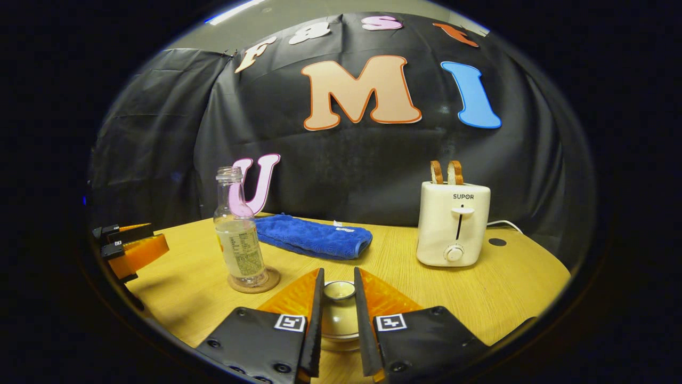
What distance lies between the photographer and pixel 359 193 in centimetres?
61.6

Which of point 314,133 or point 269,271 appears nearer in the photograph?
point 269,271

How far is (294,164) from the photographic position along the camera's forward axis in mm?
671

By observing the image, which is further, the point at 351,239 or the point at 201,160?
the point at 201,160

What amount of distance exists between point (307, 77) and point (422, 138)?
525mm

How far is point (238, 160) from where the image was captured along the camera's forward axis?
0.777m

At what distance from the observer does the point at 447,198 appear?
0.250 metres

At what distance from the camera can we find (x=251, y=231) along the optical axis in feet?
0.722

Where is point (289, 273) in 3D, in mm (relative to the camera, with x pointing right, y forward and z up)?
(-98, 277, -163)

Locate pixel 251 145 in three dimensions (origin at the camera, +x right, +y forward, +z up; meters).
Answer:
(-0.448, 0.733, 0.283)

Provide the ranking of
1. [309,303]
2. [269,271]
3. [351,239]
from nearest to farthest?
[309,303], [269,271], [351,239]

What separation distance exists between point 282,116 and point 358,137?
35.5 cm

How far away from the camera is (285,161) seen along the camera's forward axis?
2.244ft

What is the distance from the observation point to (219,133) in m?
0.728

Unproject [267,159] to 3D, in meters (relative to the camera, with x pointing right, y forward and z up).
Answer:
(-0.342, 0.714, 0.189)

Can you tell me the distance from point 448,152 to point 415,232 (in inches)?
12.76

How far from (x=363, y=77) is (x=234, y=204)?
0.593 meters

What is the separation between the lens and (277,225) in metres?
0.470

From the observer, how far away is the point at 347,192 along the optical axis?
63.1 centimetres

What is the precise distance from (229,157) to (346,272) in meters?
0.896

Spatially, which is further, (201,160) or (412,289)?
(201,160)

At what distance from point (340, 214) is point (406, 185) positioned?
28.0 centimetres

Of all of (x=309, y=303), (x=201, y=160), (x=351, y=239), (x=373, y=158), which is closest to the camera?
(x=309, y=303)
